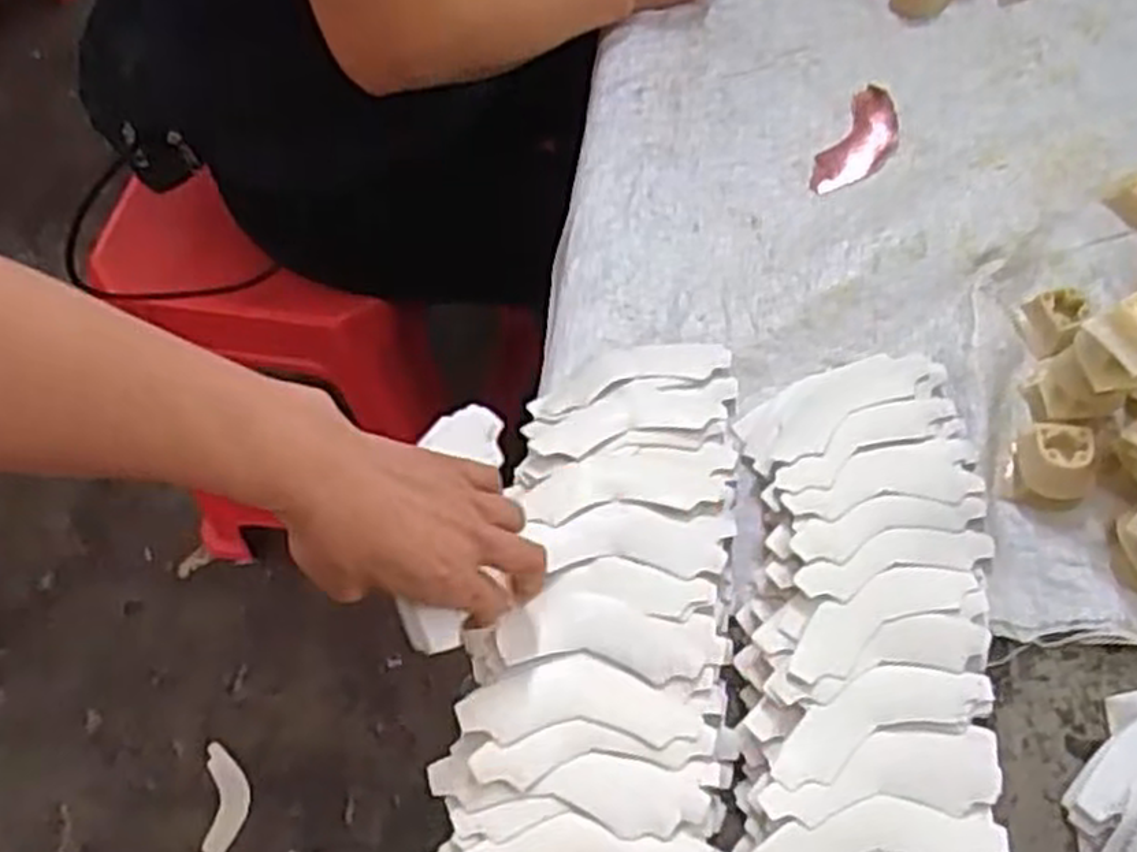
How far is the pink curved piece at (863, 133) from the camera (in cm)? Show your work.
Endpoints: (884, 87), (817, 195)
Actual span ~ 9.1 cm
Apparent span = sqrt((884 - 817)**2 + (195 - 87)**2) = 127 px
Focal length ~ 1010 px
Depth = focal length * actual span / apparent span = 1010 * 9.1 / 127 = 72.4 cm
